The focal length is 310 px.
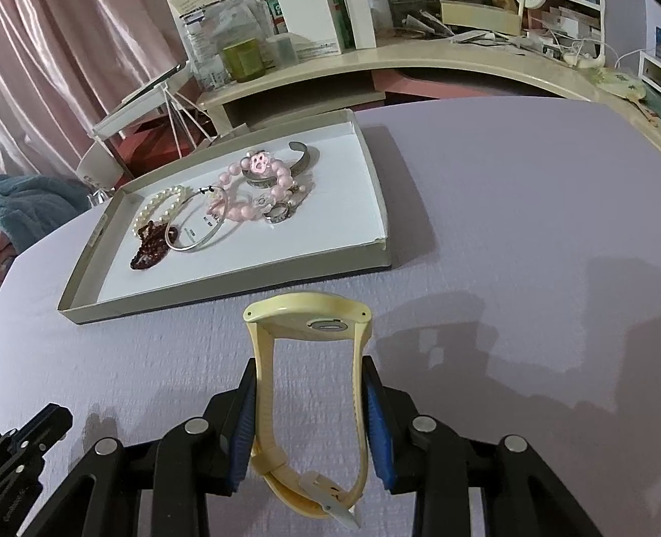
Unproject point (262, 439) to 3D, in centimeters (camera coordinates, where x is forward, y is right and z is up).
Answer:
(9.1, -2.2, -5.7)

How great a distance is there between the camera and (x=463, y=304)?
0.542ft

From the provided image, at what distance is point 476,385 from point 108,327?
0.906 ft

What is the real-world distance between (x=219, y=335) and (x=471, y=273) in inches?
6.36

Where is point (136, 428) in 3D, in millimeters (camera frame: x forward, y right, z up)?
(155, -126, -103)

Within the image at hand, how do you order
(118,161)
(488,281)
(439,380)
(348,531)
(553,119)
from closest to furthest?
(348,531), (439,380), (488,281), (553,119), (118,161)

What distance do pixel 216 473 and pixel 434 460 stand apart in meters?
0.051

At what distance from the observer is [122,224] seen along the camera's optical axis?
1.009ft

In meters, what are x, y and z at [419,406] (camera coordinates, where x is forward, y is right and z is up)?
(0.137, 0.044, -0.066)

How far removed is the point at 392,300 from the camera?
177 millimetres

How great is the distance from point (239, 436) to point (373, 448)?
39 millimetres

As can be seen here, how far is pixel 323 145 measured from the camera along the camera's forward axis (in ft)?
0.968

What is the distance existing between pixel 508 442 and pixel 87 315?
300 millimetres

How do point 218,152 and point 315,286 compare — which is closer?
point 315,286

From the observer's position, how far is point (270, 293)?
19.8 centimetres

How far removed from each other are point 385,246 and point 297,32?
0.656 meters

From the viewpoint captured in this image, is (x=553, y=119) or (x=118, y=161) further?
(x=118, y=161)

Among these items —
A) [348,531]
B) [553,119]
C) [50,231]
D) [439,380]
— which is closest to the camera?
[348,531]

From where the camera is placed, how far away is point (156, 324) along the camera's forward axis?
0.204 m

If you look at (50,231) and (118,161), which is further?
(50,231)

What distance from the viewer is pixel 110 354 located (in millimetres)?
197

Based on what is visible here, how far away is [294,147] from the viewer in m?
0.300

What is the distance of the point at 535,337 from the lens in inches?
5.60
